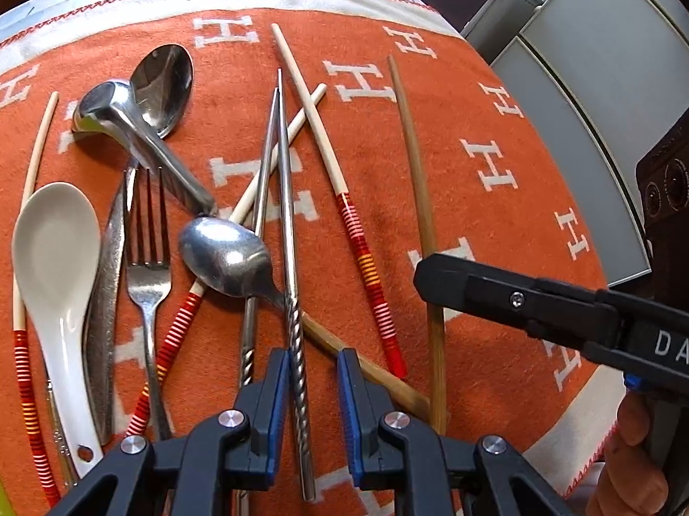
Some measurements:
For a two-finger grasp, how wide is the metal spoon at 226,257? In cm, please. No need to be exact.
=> 3 centimetres, roughly.
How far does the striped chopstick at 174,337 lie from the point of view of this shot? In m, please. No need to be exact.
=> Depth: 0.12 metres.
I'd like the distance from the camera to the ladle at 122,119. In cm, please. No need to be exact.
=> Close to 12 centimetres.
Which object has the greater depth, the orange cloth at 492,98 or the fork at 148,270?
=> That's the orange cloth.
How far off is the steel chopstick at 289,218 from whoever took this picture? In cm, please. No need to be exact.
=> Around 14 centimetres.
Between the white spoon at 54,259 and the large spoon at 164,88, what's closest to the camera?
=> Going with the white spoon.
